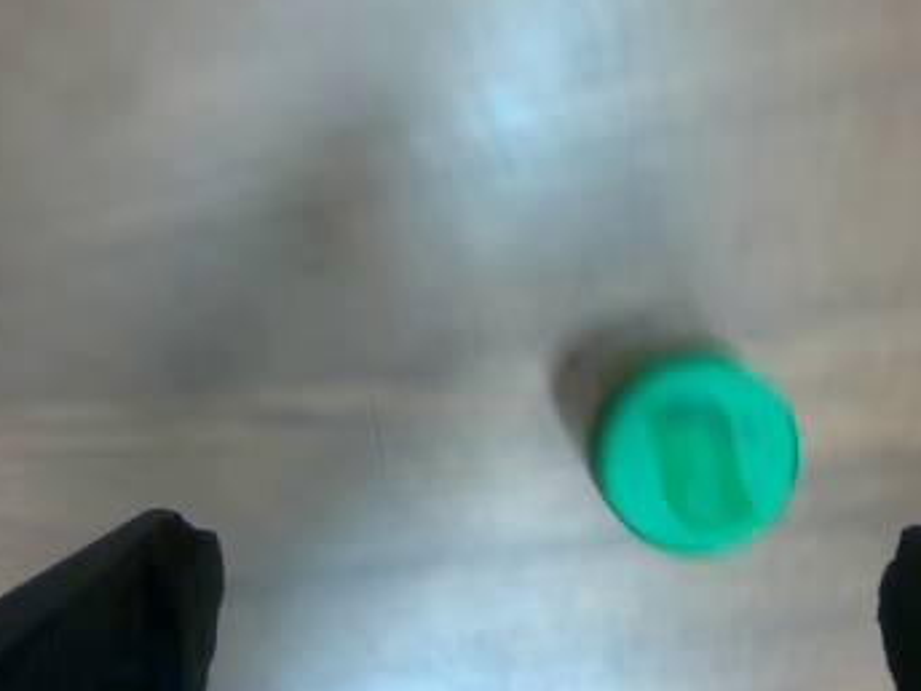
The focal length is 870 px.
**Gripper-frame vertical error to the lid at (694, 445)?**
down 4.1 inches

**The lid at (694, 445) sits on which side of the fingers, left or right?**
right

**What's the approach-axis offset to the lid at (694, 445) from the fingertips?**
6.0 inches

